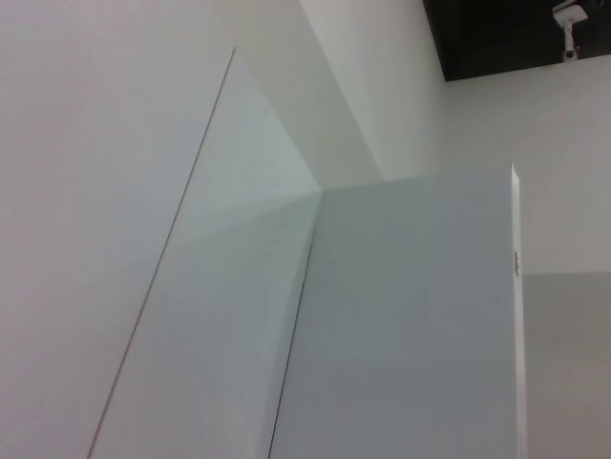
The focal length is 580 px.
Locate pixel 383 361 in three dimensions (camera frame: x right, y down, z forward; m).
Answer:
(0.141, 0.218, 0.980)

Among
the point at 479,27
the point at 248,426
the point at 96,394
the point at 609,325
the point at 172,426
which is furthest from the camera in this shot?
the point at 479,27

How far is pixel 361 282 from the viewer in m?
1.08

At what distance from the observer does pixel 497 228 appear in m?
1.02

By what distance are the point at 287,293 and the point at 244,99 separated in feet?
1.18

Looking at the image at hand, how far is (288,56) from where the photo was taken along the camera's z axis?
1.20 m

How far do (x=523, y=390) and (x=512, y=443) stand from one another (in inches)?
3.68

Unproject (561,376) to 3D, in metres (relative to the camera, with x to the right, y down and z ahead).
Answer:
(0.812, 0.446, 1.818)

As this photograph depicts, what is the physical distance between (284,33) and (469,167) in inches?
55.51

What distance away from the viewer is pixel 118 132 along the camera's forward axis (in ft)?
2.36

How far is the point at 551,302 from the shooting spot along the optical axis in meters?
1.96

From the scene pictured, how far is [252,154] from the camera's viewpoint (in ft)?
3.31

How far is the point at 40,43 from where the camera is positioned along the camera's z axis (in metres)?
0.62

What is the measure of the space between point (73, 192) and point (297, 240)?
55.2 centimetres

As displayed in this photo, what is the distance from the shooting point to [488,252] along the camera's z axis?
1002mm

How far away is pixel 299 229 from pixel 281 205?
0.277 ft

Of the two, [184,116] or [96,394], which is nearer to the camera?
[96,394]

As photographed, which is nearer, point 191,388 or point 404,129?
point 191,388

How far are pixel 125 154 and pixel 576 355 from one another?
1.62 metres

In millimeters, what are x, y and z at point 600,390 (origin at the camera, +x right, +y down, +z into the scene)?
(895, 472, 1748)

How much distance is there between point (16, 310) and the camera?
0.57 m

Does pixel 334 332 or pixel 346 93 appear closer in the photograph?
pixel 334 332

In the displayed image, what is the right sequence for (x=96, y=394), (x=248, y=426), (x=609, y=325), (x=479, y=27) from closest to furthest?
(x=96, y=394)
(x=248, y=426)
(x=609, y=325)
(x=479, y=27)
